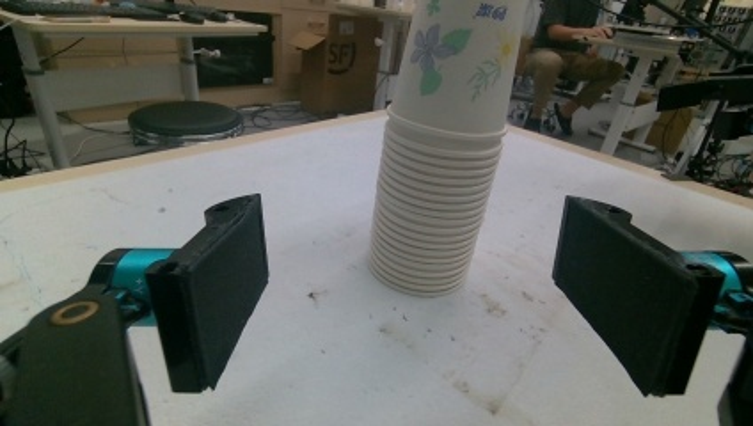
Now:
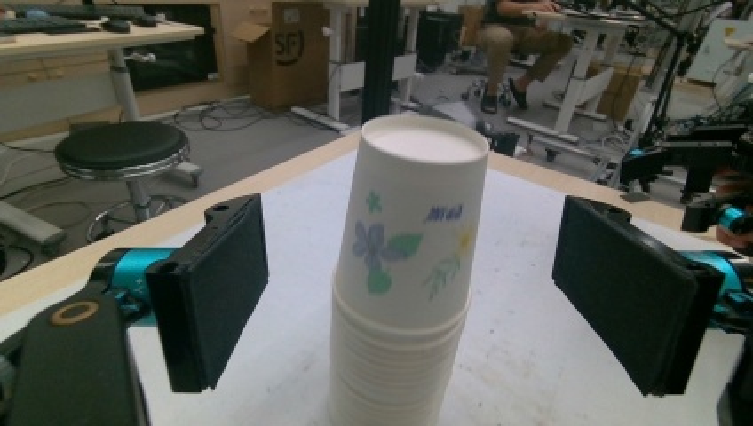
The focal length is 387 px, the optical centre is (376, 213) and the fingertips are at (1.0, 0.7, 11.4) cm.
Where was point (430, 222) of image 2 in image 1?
[479, 18]
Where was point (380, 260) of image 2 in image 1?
[434, 58]
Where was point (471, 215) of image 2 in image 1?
[513, 25]
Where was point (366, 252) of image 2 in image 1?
[422, 55]
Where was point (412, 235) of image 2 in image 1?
[463, 29]
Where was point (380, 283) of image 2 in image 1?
[432, 82]
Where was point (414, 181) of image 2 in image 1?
out of view
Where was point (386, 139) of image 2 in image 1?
out of view
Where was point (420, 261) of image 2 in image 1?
[467, 58]
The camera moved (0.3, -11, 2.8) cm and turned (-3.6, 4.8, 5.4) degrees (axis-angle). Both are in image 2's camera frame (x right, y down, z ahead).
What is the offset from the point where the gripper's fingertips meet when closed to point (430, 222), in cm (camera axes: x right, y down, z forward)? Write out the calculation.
Same point in image 1: (479, 18)
Lens distortion: small
Corrected for the turn = (479, 18) rotated by (3.6, -4.8, -5.4) degrees = (428, -17)
Shift in y = -17 - 222 = -239 px
Pixels from centre = -17 - 213 = -230 px
Depth = (focal length * move down - pixels from centre * move ahead) / shift = (387 * (-11) - (-230) * 2.8) / (-239) = (-4257 - (-644)) / (-239) = -3613 / (-239) = 15.1 cm
Right of the camera = (x - centre x) * depth / focal length = (430 - 376) * 15.1 / 387 = 2.1 cm
Down from the camera = (y - centre y) * depth / focal length = (222 - 213) * 15.1 / 387 = 0.4 cm
Offset = (right, down, depth) - fingertips = (2.1, 0.4, 15.1) - (1.0, 0.7, 11.4) = (1.1, -0.3, 3.7) cm
Is that point where the fingertips would close? no
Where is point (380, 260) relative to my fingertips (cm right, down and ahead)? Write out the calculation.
Same point in image 1: (434, 58)
Lens distortion: small
Corrected for the turn = (434, 58) rotated by (3.6, -4.8, -5.4) degrees = (386, 27)
Shift in y = 27 - 260 = -233 px
Pixels from centre = 27 - 213 = -186 px
Depth = (focal length * move down - pixels from centre * move ahead) / shift = (387 * (-11) - (-186) * 2.8) / (-233) = (-4257 - (-520.8)) / (-233) = -3736.2 / (-233) = 16.0 cm
Right of the camera = (x - centre x) * depth / focal length = (380 - 376) * 16.0 / 387 = 0.2 cm
Down from the camera = (y - centre y) * depth / focal length = (260 - 213) * 16.0 / 387 = 1.9 cm
Offset = (right, down, depth) - fingertips = (0.2, 1.9, 16.0) - (1.0, 0.7, 11.4) = (-0.8, 1.2, 4.6) cm
Is that point where the fingertips would close? no
